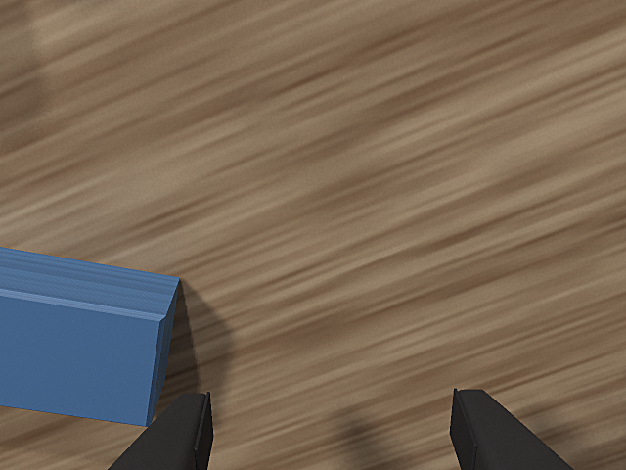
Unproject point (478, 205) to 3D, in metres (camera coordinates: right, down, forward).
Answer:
(0.057, -0.010, 0.214)

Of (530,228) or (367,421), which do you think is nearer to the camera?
(530,228)

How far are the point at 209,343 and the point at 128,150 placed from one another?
7.6 centimetres

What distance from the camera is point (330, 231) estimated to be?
216 millimetres

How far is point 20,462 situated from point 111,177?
128 millimetres

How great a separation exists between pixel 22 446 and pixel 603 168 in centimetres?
24.0

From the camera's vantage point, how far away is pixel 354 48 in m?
0.193

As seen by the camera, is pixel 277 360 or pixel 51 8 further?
pixel 277 360

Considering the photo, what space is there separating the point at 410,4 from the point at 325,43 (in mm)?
28

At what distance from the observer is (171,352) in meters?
0.233

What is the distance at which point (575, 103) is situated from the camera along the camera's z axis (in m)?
0.202

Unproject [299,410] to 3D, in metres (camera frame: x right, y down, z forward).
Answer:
(-0.005, 0.069, 0.245)

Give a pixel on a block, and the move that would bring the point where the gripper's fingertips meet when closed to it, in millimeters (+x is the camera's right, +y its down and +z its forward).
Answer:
[83,337], offset (-76, -14, 32)

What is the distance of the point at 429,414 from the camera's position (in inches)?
9.75

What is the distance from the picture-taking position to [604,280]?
0.746 feet

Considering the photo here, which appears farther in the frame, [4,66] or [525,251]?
[525,251]

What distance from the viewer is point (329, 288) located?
8.84 inches

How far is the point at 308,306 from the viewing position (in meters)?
0.227
